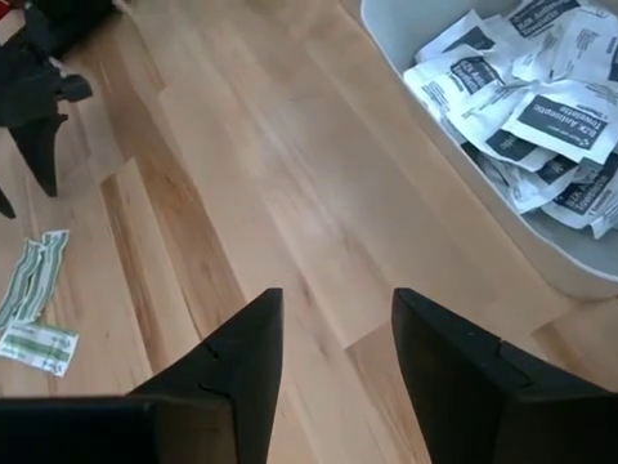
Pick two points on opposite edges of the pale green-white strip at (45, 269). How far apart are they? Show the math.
Actual span ≈ 8.6 cm
Edges: (26, 323), (60, 231)
Apparent span = sqrt((60 - 26)^2 + (323 - 231)^2) = 98 px
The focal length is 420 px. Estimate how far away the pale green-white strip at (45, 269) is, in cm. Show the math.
Distance from the camera = focal length * actual span / apparent span = 420 * 8.6 / 98 = 36.9 cm
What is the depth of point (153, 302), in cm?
31.8
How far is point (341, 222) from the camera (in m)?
0.28
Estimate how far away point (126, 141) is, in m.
0.40
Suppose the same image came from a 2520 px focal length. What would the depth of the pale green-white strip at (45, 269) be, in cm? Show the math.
Distance from the camera = focal length * actual span / apparent span = 2520 * 8.6 / 98 = 221.1 cm
